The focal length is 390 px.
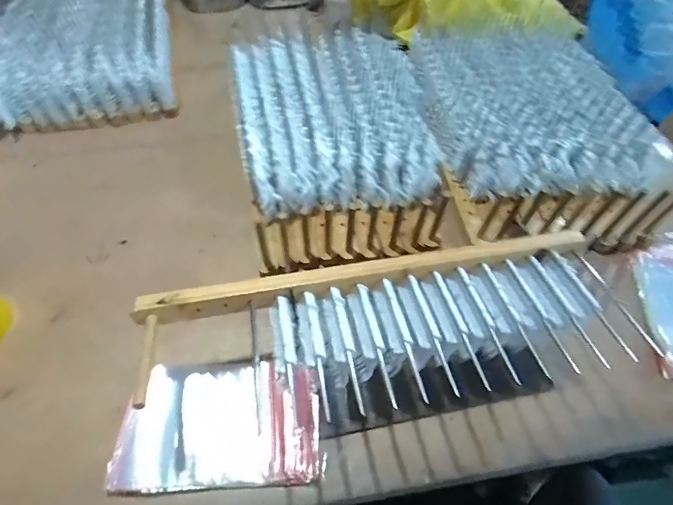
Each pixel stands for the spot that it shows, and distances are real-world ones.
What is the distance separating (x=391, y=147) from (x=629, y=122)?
1.230 feet

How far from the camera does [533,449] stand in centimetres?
44.6

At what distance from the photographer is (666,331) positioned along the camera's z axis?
0.525 meters

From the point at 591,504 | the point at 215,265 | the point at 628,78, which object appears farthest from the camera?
the point at 591,504

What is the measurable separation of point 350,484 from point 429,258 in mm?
259

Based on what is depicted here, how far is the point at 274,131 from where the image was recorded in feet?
1.962

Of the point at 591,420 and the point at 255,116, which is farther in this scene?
the point at 255,116

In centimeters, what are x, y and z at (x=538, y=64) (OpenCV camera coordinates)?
(36.2, -33.9, 70.9)

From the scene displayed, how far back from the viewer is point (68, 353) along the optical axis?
498 millimetres

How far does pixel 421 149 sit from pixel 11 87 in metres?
0.726

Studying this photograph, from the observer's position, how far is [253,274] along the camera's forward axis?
591 mm

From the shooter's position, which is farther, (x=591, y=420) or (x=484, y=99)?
(x=484, y=99)

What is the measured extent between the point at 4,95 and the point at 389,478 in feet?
2.867

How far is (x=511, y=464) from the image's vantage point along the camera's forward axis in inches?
17.28

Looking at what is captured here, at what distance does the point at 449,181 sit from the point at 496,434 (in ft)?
1.297

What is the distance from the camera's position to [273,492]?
40.7 cm

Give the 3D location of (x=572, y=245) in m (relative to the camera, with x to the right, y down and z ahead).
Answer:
(0.266, -0.008, 0.447)

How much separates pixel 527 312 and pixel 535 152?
12.20 inches

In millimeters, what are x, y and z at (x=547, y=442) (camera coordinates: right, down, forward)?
(240, 216, 450)

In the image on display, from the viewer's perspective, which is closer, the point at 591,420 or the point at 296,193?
the point at 591,420

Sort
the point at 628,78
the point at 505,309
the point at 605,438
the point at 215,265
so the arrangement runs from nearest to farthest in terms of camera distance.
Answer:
the point at 505,309 < the point at 605,438 < the point at 215,265 < the point at 628,78

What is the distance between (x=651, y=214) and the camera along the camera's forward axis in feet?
1.851

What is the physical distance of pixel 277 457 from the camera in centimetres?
40.9
